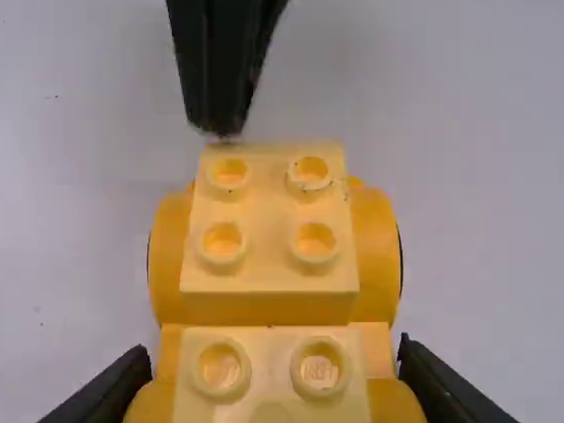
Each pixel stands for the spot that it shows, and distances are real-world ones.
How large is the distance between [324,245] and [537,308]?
76 millimetres

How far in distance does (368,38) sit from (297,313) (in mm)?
145

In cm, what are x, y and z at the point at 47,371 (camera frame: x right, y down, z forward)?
(-6.3, 4.3, 10.4)

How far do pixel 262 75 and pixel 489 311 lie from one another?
0.391 ft

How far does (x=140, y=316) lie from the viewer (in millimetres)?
112

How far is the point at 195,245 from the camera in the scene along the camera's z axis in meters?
0.073

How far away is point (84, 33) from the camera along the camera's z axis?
18.3 cm

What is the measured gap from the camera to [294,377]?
0.066m

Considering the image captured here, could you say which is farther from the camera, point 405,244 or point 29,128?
point 29,128

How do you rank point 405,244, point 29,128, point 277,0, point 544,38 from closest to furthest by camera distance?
point 277,0
point 405,244
point 29,128
point 544,38

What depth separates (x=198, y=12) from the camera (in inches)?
2.88

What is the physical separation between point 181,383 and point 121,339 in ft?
0.167

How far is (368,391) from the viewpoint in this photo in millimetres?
72

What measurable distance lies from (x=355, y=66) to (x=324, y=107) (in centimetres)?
2.7

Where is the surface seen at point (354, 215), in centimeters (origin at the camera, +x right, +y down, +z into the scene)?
(1.6, 0.1, 9.1)

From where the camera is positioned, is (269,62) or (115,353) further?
(269,62)

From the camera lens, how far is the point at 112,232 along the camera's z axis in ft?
0.415

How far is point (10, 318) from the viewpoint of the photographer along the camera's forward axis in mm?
112

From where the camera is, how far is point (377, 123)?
0.149m

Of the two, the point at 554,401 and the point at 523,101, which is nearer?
the point at 554,401

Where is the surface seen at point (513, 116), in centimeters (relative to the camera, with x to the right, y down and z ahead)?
(8.7, -3.6, 15.0)

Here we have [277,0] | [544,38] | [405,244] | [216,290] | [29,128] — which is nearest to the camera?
[216,290]

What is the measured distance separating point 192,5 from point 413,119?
101 mm
